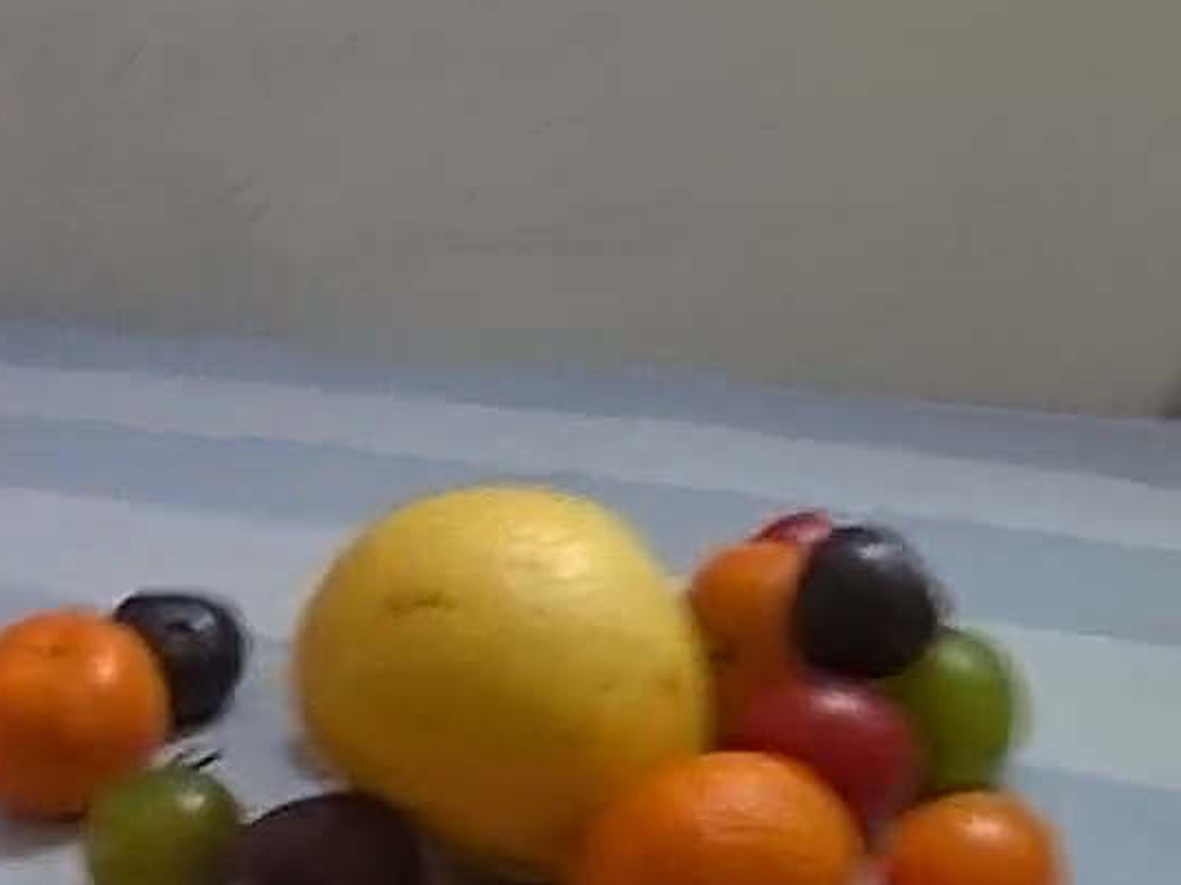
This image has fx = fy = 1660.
Prompt: Compare the small orange fruit seen at (973, 868) and the yellow fruit seen at (497, 659). Which is longer in real life?
Response: The yellow fruit

Prompt: Compared with the yellow fruit seen at (497, 659), which side is the small orange fruit seen at (973, 868) on in the image, left or right?
Response: Right

Prompt: Compared with the yellow fruit seen at (497, 659), is the small orange fruit seen at (973, 868) down or up in the picture?
Response: Down

